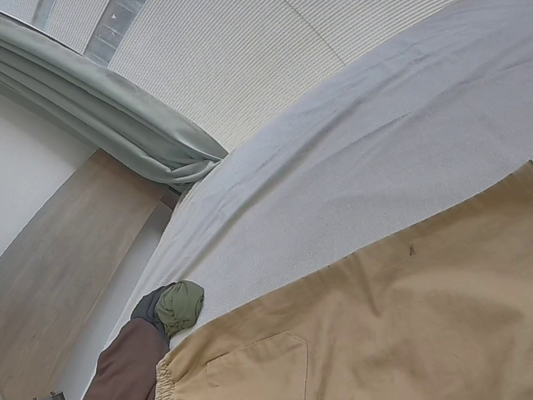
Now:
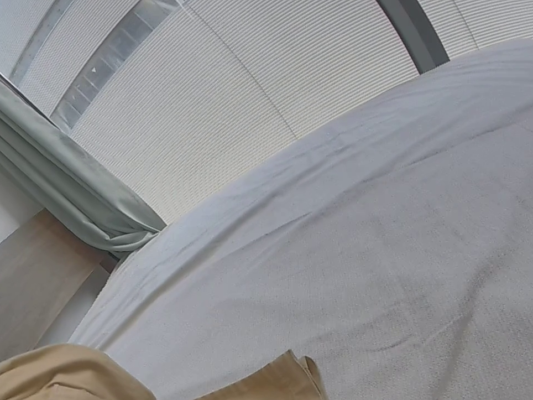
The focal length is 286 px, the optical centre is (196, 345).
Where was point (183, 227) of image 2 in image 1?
[253, 148]
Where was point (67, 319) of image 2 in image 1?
[135, 256]
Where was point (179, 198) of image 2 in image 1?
[239, 123]
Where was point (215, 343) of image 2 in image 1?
[335, 238]
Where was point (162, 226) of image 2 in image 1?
[224, 153]
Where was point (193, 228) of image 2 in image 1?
[267, 147]
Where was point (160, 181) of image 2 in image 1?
[217, 107]
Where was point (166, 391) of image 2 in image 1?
hidden
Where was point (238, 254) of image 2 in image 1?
[335, 158]
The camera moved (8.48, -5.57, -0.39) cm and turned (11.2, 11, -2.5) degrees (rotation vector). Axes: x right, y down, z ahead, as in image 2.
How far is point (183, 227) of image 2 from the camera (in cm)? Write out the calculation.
Match in image 1: (253, 148)
Lens distortion: too large to triangulate
Estimated depth: about 99.6 cm
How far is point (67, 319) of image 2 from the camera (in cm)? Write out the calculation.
Match in image 1: (135, 256)
Lens distortion: too large to triangulate
Estimated depth: about 122.3 cm
